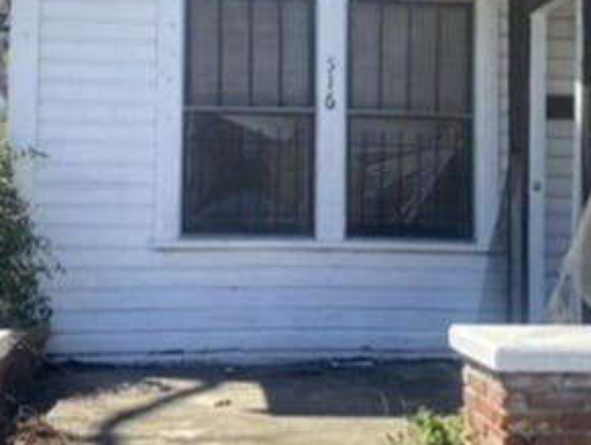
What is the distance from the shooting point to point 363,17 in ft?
23.4

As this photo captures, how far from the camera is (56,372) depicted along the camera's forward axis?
665cm

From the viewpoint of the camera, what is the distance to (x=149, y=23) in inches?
272

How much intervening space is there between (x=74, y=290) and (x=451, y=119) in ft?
9.02

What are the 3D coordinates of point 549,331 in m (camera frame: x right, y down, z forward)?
(0.98, 0.42, 4.11)

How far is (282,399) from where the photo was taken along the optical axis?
19.3ft

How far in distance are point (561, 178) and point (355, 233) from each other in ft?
4.69

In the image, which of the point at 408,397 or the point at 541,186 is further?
the point at 541,186

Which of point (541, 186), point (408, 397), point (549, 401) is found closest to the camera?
point (549, 401)

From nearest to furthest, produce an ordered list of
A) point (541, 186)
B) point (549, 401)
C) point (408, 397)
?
point (549, 401) → point (408, 397) → point (541, 186)

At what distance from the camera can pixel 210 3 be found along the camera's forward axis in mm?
7005

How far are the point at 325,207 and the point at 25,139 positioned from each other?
6.47 ft

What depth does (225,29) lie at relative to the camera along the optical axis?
702cm

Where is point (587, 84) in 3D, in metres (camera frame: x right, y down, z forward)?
(1.56, -0.73, 5.58)

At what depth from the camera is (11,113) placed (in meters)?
6.81

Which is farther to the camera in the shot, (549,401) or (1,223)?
(1,223)

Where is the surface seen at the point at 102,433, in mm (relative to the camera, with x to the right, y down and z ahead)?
(-897, 982, 5074)

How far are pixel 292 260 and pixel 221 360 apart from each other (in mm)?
792

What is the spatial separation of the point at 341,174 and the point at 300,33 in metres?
0.98

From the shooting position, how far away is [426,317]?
7.17m

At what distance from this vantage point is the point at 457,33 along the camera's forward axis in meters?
7.26

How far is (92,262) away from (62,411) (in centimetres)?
153
